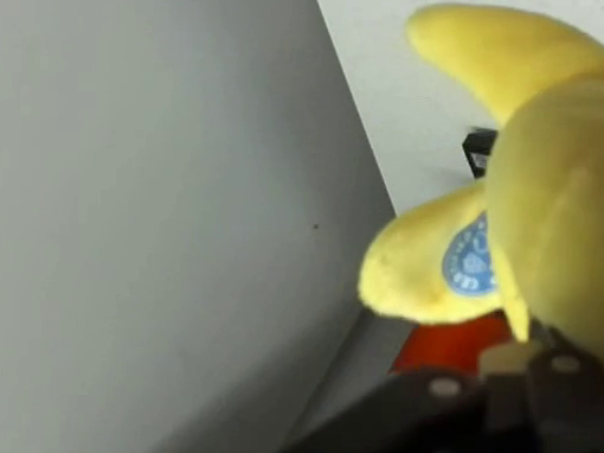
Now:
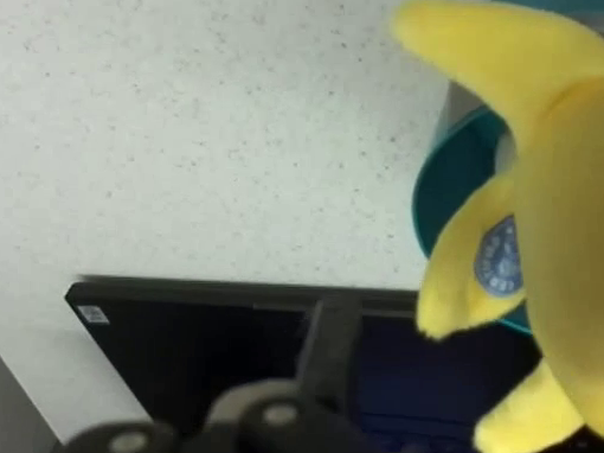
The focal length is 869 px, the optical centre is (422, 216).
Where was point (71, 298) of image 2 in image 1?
[466, 145]
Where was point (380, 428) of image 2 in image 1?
out of view
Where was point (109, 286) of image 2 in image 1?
hidden
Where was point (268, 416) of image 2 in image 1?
on the gripper
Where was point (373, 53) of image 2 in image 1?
out of view
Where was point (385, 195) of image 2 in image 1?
out of view
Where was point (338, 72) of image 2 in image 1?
out of view
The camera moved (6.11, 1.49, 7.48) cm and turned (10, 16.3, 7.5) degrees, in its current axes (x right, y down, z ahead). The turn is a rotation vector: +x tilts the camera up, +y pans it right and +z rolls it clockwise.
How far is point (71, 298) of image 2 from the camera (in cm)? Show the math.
In image 1: (466, 145)
Lens distortion: small
Without the rotation = (466, 145) rotated by (-10, -16.3, -7.5) degrees = (215, 309)
Parallax in x = 215 - 71 = 144 px
Pixels from centre = 215 - 422 = -207 px
Depth = (focal length * move right - pixels from centre * move ahead) / parallax = (869 * 6.11 - (-207) * 7.48) / 144 = (5309.59 - (-1548.36)) / 144 = 6857.95 / 144 = 47.6 cm
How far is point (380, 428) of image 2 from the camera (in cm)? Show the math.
In image 1: out of view, so can't triangulate
Depth by eye: about 49.8 cm
